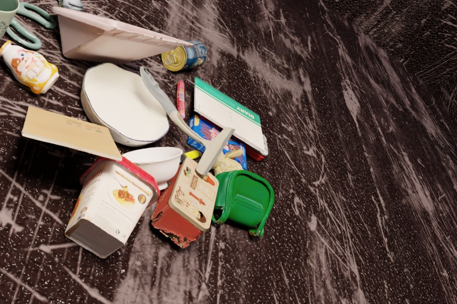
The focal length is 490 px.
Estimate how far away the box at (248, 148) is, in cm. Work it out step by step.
Edge pixels: (201, 115), (259, 161)
True size ≈ 18.4 cm
Size in pixels = √((259 - 201)² + (161 - 115)²) = 74 px
Distance = focal length · true size / size in pixels = 490 · 18.4 / 74 = 121.8 cm
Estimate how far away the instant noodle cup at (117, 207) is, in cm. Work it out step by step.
Edge pixels: (135, 164), (78, 245)
True size ≈ 15.4 cm
Size in pixels = √((135 - 78)² + (245 - 164)²) = 99 px
Distance = focal length · true size / size in pixels = 490 · 15.4 / 99 = 76.2 cm
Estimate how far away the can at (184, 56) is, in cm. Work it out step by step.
Edge pixels: (164, 66), (206, 47)
True size ≈ 11.9 cm
Size in pixels = √((206 - 164)² + (66 - 47)²) = 46 px
Distance = focal length · true size / size in pixels = 490 · 11.9 / 46 = 126.8 cm
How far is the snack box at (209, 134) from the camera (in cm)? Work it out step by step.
Edge pixels: (187, 123), (246, 158)
True size ≈ 15.9 cm
Size in pixels = √((246 - 187)² + (158 - 123)²) = 69 px
Distance = focal length · true size / size in pixels = 490 · 15.9 / 69 = 112.9 cm
